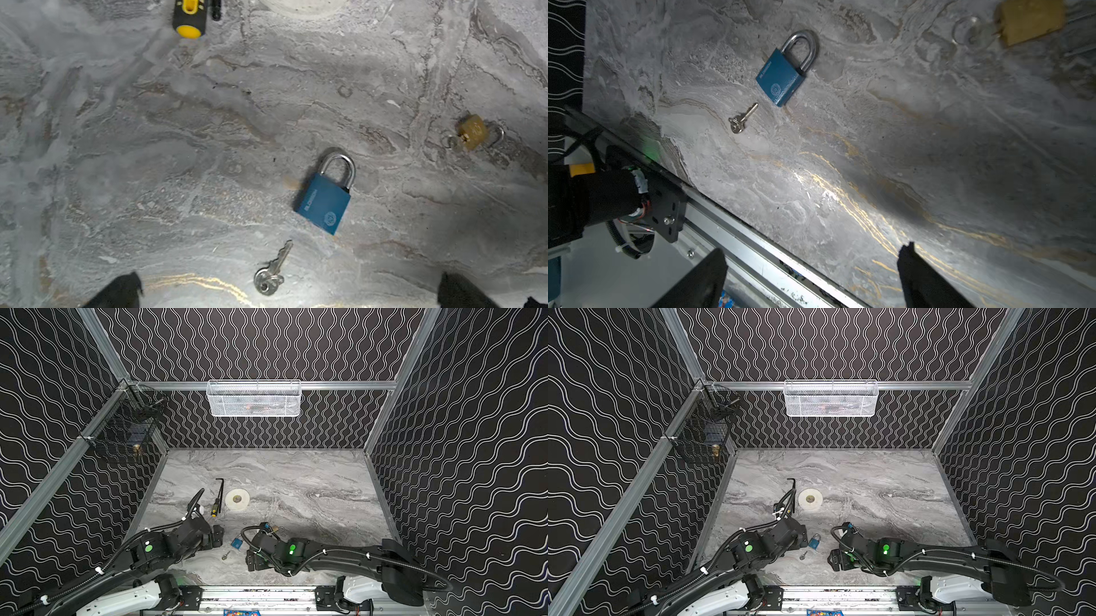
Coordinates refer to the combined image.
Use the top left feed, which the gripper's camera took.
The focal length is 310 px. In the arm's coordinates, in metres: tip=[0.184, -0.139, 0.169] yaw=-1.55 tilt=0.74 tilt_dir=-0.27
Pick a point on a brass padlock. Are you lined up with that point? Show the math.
Brass padlock: at (472, 132)
Where the gripper would land if lowered vertically: (236, 239)
Offset right in the image ≈ 0.224 m
Offset up in the image ≈ 0.086 m
Image right, in the arm's axes = (cos(yaw), sin(yaw)) = (cos(-1.55), sin(-1.55)) = (0.021, -1.000)
Image up, in the arm's axes = (-sin(yaw), cos(yaw)) = (1.000, 0.021)
Move = offset right · image right + offset up · image up = 0.224 · (0.021, -1.000) + 0.086 · (1.000, 0.021) = (0.091, -0.222) m
Goal = tip + move = (0.184, -0.139) + (0.091, -0.222) = (0.275, -0.361) m
Length of the move = √(0.091² + (-0.222)²) = 0.240 m
Lined up (within 0.02 m)? 0.240 ≥ 0.02, so no
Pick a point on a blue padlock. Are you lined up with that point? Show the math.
Blue padlock: at (325, 198)
Where the gripper would land if lowered vertically: (236, 239)
Offset right in the image ≈ 0.069 m
Offset up in the image ≈ 0.029 m
Image right, in the arm's axes = (cos(yaw), sin(yaw)) = (cos(-1.55), sin(-1.55)) = (0.021, -1.000)
Image up, in the arm's axes = (-sin(yaw), cos(yaw)) = (1.000, 0.021)
Move = offset right · image right + offset up · image up = 0.069 · (0.021, -1.000) + 0.029 · (1.000, 0.021) = (0.030, -0.068) m
Goal = tip + move = (0.184, -0.139) + (0.030, -0.068) = (0.214, -0.207) m
Length of the move = √(0.030² + (-0.068)²) = 0.074 m
Lined up (within 0.02 m)? 0.074 ≥ 0.02, so no
